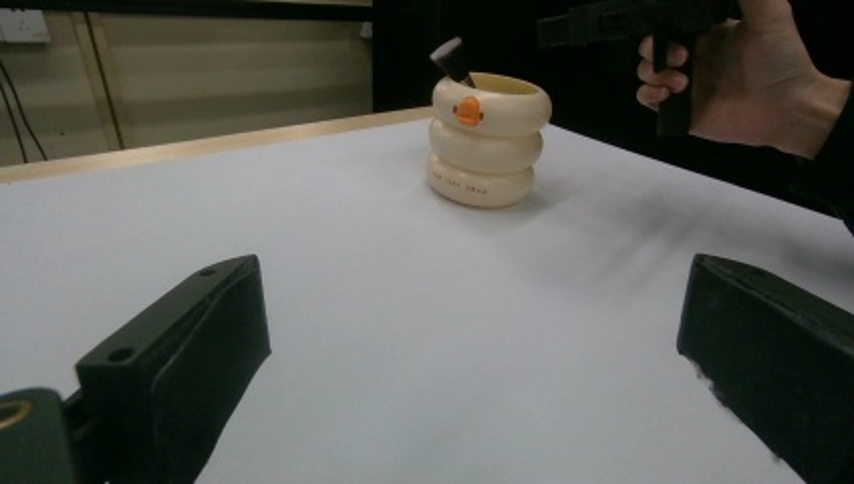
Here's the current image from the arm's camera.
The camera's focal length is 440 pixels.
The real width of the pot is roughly 97 millimeters.
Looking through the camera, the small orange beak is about 340 millimeters away.
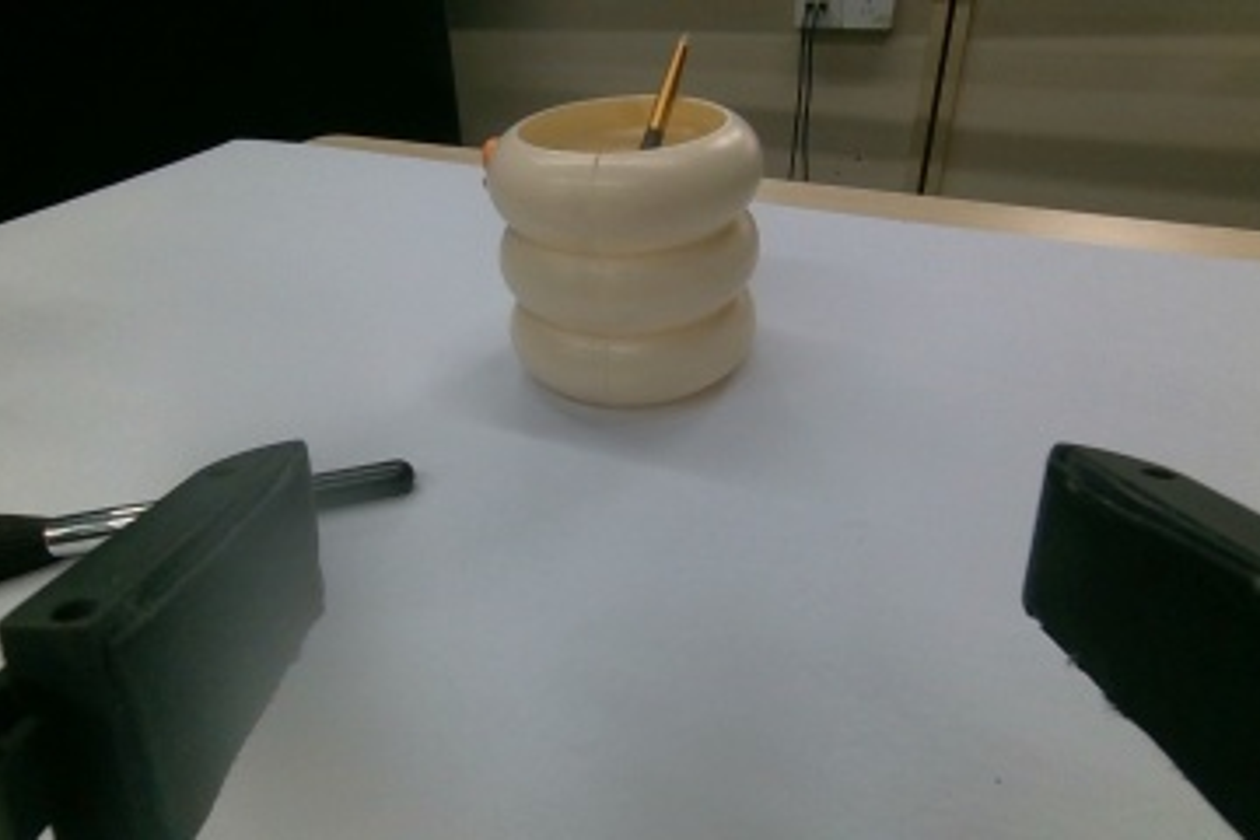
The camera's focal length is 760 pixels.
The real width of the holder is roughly 95 millimeters.
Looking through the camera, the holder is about 262 millimeters away.
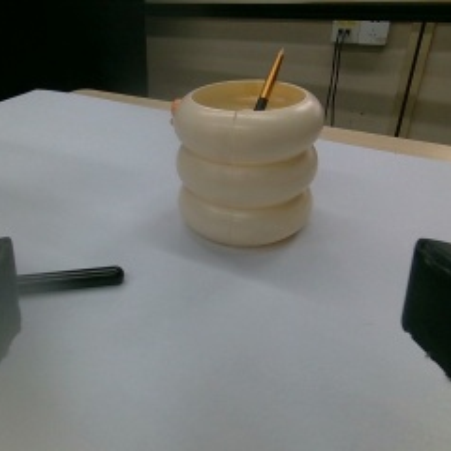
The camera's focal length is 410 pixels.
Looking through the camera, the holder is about 255 millimeters away.
